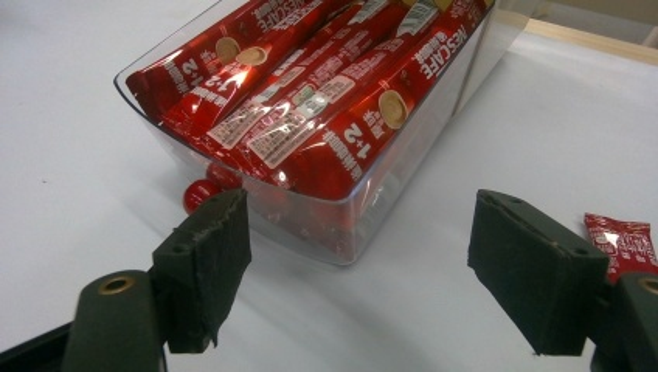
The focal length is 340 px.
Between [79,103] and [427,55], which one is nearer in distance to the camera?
[427,55]

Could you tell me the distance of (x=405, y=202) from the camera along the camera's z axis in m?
0.183

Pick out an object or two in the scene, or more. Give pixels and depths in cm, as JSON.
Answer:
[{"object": "drawer tray", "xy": [367, 202], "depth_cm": 13.6}]

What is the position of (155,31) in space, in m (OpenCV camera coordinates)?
(-0.157, -0.141, 0.305)

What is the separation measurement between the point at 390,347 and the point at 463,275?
0.161 feet

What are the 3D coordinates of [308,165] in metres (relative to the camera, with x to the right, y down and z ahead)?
(-0.007, -0.007, 0.117)

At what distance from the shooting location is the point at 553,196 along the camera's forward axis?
188 millimetres

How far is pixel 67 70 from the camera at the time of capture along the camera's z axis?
26.2 centimetres

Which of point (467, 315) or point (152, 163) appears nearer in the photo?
point (467, 315)

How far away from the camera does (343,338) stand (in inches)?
5.39

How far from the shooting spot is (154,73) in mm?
151

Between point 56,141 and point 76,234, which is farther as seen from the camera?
point 56,141

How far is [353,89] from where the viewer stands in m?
0.143

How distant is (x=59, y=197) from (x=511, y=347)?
0.232 metres

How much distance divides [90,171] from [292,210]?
141 millimetres

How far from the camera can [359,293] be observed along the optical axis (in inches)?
5.88

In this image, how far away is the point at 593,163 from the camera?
0.206 metres

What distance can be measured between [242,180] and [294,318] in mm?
62
